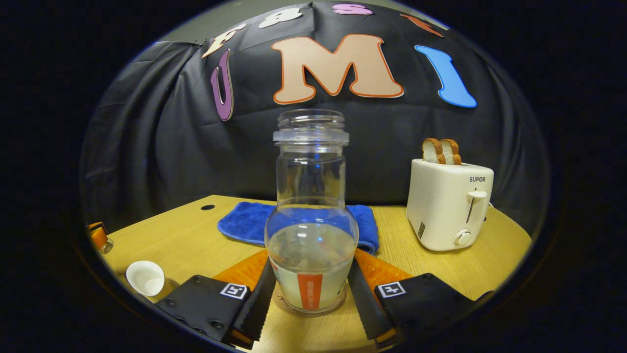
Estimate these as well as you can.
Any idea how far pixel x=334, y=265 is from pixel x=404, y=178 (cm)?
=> ~38.3 cm
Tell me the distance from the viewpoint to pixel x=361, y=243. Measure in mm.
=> ~212 mm
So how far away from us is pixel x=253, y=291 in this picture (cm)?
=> ~6.7 cm
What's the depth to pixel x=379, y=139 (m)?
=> ~0.357 m
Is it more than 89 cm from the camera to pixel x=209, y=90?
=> no
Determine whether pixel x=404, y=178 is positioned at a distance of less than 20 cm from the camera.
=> no
